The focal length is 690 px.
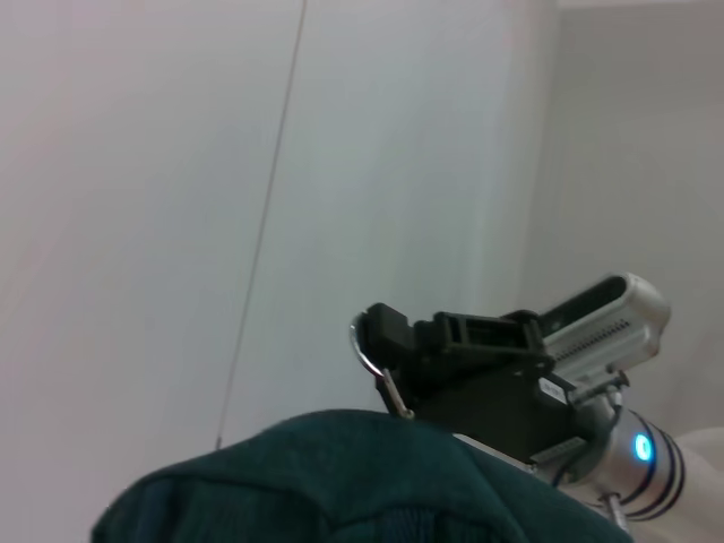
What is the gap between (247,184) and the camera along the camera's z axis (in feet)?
2.057

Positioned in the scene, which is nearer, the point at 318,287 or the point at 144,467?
the point at 144,467

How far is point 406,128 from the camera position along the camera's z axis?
2.976 ft

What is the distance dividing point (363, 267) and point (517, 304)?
28.92 inches

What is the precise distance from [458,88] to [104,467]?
29.96 inches

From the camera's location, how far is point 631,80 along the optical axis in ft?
4.919

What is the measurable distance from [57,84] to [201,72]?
0.138 m

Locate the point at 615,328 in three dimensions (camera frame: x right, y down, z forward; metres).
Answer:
(0.145, 0.030, 0.387)

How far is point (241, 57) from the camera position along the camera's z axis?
0.596 metres

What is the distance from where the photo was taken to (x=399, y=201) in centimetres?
91.7

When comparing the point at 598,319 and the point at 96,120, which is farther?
the point at 96,120

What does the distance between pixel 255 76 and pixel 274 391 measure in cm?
31.3

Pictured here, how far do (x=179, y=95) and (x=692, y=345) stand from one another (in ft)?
3.932

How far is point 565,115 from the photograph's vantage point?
5.025ft

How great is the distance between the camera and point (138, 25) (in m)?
0.494

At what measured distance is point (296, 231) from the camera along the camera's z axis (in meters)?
0.709

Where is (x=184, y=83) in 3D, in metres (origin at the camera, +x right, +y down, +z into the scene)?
(-0.133, -0.150, 0.541)

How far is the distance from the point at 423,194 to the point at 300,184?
1.050 feet

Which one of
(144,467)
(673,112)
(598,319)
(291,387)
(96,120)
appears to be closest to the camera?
(598,319)

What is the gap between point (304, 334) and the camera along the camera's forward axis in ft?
2.466

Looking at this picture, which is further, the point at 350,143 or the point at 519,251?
the point at 519,251

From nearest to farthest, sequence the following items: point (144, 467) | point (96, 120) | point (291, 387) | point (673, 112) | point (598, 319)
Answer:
1. point (598, 319)
2. point (96, 120)
3. point (144, 467)
4. point (291, 387)
5. point (673, 112)

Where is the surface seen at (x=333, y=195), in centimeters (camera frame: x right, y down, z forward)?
(-2.5, -8.8, 76.2)
